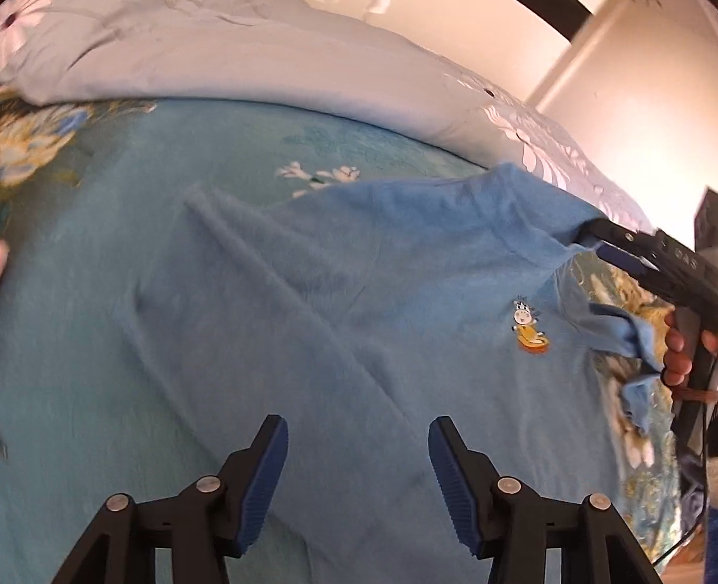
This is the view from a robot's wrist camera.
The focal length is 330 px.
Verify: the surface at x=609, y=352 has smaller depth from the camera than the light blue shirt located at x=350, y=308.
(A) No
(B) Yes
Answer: (A) No
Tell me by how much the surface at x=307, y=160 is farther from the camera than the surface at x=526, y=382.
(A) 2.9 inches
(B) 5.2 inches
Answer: (A) 2.9 inches
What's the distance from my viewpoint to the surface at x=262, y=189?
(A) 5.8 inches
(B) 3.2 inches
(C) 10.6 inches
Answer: (C) 10.6 inches
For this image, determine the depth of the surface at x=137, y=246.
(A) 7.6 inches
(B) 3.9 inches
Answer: (A) 7.6 inches
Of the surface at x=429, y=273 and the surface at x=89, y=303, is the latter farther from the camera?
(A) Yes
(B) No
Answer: (B) No
